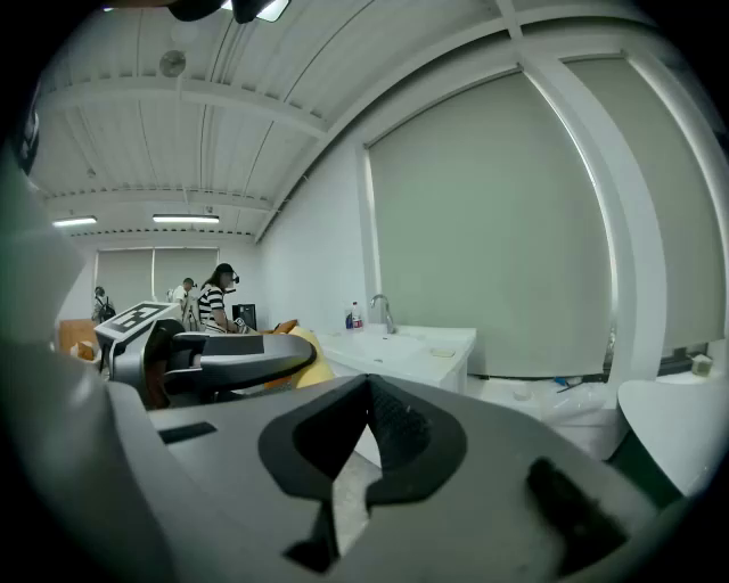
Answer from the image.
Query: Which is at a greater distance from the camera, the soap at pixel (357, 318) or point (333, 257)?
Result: Point (333, 257)
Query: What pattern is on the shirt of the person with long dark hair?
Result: The shirt has black and white horizontal stripes.
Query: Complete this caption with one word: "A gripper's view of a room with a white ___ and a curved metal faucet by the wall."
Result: sink
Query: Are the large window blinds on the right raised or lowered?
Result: The blinds are lowered, covering the windows.
